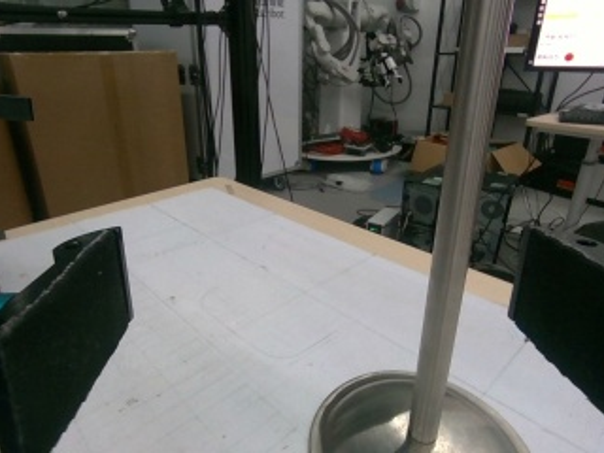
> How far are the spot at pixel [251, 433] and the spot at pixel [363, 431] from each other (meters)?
0.080
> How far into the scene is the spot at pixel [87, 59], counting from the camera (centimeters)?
186.8
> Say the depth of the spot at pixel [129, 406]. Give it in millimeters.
311
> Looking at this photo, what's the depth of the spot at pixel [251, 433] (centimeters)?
29.3
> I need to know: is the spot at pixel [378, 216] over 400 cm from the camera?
No.
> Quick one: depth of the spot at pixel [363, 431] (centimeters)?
29.4
